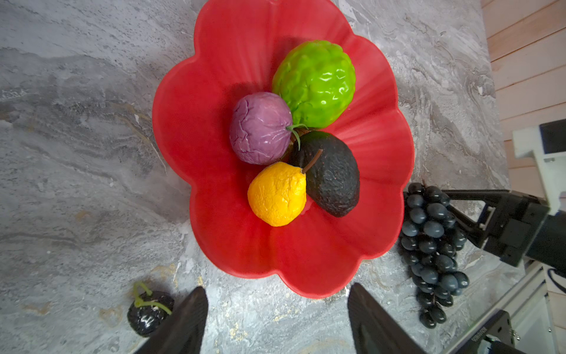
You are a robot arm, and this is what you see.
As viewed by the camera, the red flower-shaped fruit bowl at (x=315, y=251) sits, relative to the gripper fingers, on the right.
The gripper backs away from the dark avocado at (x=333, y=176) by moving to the left.
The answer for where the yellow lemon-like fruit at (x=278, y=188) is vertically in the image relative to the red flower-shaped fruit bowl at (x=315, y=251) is up.
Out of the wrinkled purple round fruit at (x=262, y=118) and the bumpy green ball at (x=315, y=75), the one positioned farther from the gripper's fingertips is the bumpy green ball.
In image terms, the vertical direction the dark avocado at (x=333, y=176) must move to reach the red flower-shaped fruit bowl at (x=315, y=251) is down.
